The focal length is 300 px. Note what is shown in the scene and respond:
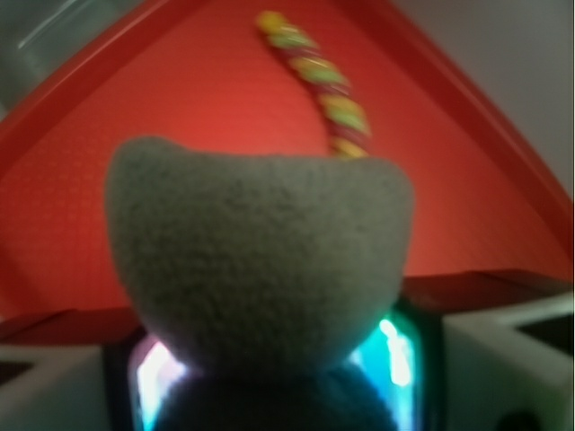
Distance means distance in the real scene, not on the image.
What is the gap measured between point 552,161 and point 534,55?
0.088 m

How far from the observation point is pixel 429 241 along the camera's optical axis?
18.0 cm

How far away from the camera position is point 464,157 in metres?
0.188

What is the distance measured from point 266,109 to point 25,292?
0.182 metres

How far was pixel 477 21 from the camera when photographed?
20.6 centimetres

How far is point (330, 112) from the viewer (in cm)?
17.4

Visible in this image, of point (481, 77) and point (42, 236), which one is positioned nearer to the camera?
point (42, 236)

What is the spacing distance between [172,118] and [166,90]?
2.0cm

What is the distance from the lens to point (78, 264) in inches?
6.57

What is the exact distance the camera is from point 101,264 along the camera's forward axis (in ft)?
0.550

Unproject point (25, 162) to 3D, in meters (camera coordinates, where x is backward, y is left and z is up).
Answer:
(-0.173, 0.154, 0.036)

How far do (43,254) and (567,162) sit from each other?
14.29 inches

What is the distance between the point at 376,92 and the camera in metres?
0.189

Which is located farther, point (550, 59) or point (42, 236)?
point (550, 59)

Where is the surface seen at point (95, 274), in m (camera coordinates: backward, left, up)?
(-0.167, 0.102, -0.031)

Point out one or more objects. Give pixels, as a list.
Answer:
- gray animal [256, 260]

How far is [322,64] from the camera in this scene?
17.4 centimetres
